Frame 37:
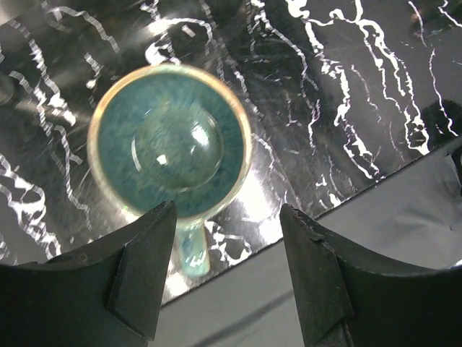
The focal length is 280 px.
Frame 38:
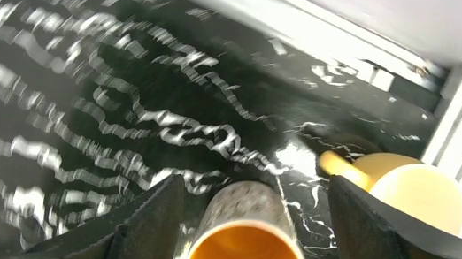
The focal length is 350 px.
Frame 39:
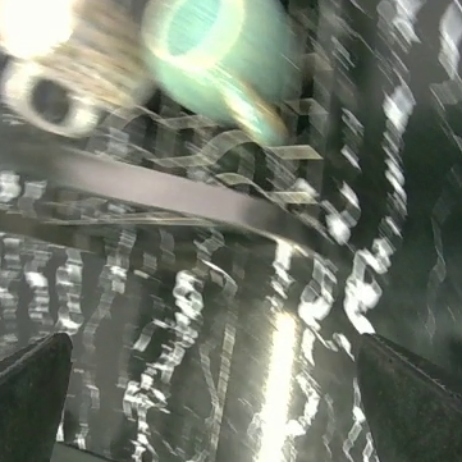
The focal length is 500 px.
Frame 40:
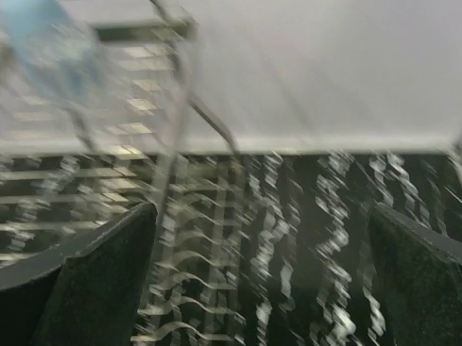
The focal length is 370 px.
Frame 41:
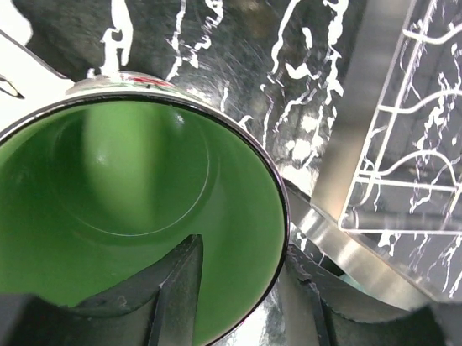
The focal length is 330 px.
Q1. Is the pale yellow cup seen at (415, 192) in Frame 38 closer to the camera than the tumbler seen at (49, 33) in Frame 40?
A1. yes

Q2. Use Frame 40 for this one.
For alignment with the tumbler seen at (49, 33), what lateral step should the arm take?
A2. 8.4 inches to the left

